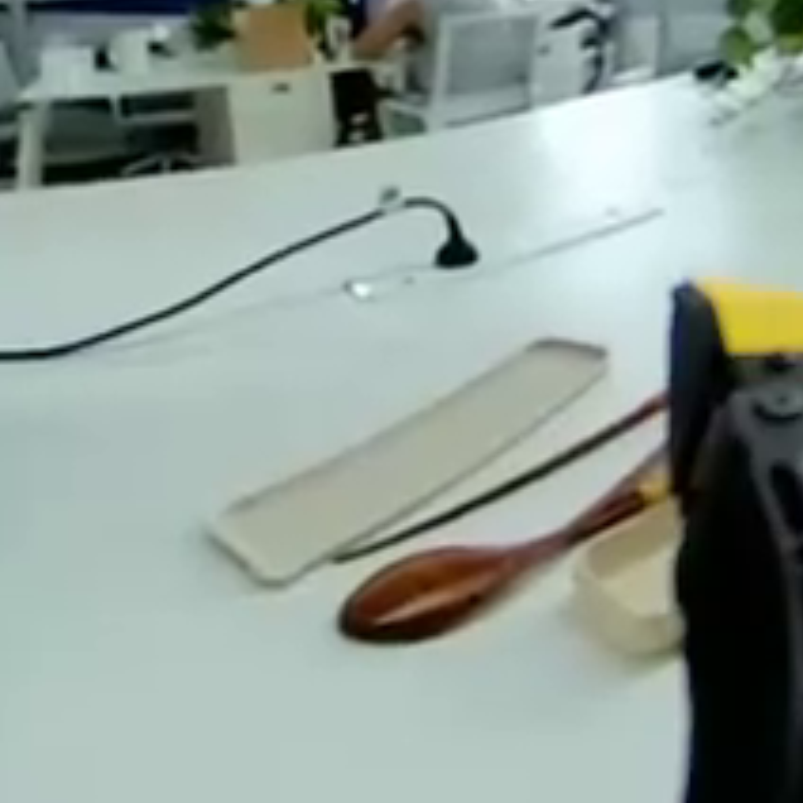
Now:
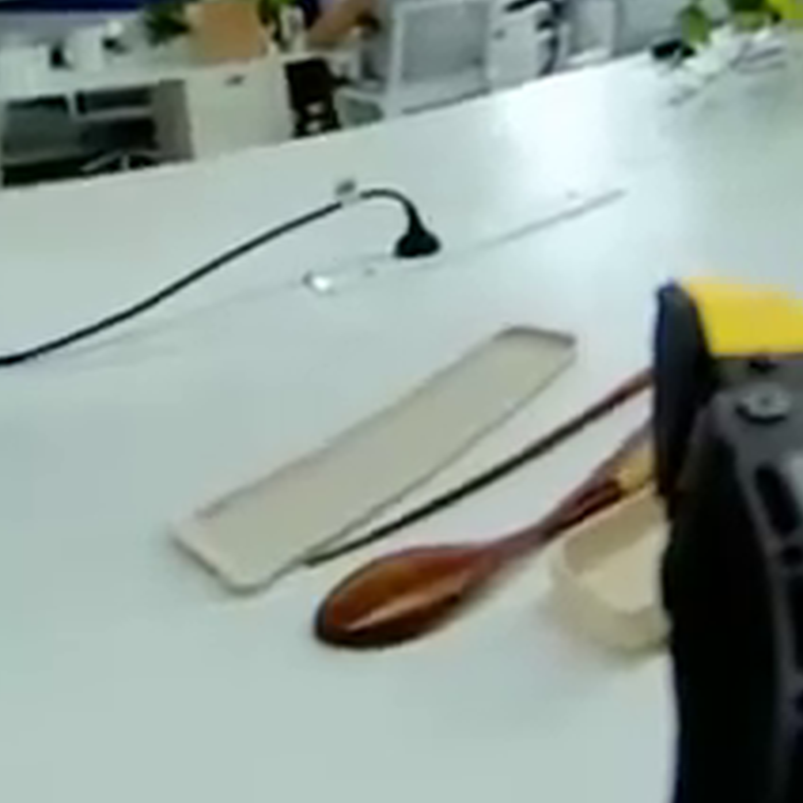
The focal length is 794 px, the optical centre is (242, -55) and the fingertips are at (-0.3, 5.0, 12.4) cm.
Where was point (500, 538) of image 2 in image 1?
[525, 542]
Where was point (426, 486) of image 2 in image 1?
[454, 490]
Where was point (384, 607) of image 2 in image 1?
[408, 604]
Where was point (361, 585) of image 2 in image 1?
[387, 582]
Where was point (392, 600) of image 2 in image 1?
[416, 597]
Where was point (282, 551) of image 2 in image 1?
[311, 547]
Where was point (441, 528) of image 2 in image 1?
[468, 530]
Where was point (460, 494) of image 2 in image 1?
[488, 498]
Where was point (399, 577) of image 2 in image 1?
[425, 575]
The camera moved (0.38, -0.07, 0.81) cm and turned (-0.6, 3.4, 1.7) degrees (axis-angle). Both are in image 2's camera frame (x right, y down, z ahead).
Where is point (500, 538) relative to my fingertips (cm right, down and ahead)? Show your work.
Match in image 1: (525, 542)
Lens distortion: too large to triangulate
Depth ~ 22.0 cm
Right of the camera ~ 9.5 cm
Down from the camera ~ 21.8 cm
From the fingertips = (right, down, depth) - fingertips = (9.5, 21.8, 22.0) - (-0.3, 5.0, 12.4) = (9.8, 16.8, 9.6) cm
Is that point where the fingertips would close? no
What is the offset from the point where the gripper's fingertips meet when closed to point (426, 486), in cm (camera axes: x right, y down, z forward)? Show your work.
Match in image 1: (454, 490)
Lens distortion: too large to triangulate
Depth ~ 27.2 cm
Right of the camera ~ 7.7 cm
Down from the camera ~ 22.9 cm
From the fingertips = (right, down, depth) - fingertips = (7.7, 22.9, 27.2) - (-0.3, 5.0, 12.4) = (8.0, 17.9, 14.8) cm
Is that point where the fingertips would close? no
